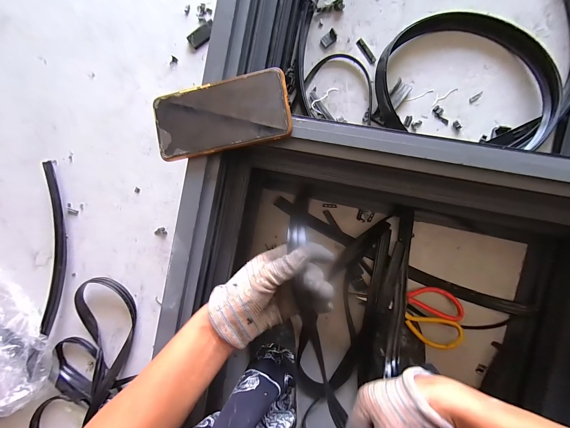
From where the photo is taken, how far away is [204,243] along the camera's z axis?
312mm

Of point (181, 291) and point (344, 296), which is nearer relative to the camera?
point (181, 291)

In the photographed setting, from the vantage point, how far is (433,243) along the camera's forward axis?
0.483 m

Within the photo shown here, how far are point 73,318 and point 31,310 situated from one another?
9.0cm

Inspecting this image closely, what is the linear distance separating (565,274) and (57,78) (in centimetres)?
108.3

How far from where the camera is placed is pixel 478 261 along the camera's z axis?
463 millimetres

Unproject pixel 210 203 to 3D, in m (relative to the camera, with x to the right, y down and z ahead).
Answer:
(-0.092, -0.013, 0.309)

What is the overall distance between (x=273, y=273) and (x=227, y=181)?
157mm

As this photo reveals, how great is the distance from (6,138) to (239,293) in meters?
0.726

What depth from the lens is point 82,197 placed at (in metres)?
0.594

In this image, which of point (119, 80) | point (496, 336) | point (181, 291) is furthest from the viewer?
point (119, 80)

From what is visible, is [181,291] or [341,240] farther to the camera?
[341,240]

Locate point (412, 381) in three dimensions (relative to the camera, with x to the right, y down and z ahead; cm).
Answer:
(14.8, 19.4, 29.0)

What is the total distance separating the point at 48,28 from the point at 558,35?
1.075 m

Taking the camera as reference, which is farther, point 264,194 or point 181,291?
point 264,194

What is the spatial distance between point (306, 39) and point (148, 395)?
24.33 inches

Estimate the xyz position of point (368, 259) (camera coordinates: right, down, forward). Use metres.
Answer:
(0.163, 0.089, 0.489)

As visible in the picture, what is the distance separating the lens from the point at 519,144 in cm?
44.7

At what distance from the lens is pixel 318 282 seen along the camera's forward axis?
0.260m

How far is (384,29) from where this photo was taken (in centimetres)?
49.1

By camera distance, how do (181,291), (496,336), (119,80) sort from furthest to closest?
(119,80) > (496,336) > (181,291)

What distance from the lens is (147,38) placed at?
0.566m

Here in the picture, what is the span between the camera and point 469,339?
0.480 m
